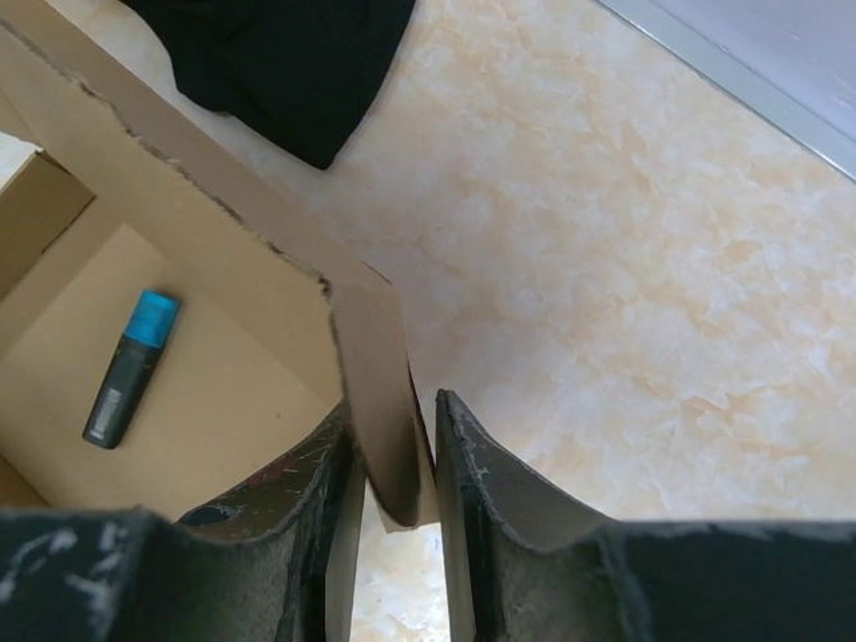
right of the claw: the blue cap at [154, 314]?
Nope
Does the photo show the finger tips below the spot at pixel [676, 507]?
Nope
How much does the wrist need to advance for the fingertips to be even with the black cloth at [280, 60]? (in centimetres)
31
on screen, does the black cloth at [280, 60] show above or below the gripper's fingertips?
Above
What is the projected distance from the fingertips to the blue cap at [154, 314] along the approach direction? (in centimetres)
17
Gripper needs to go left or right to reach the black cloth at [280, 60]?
left
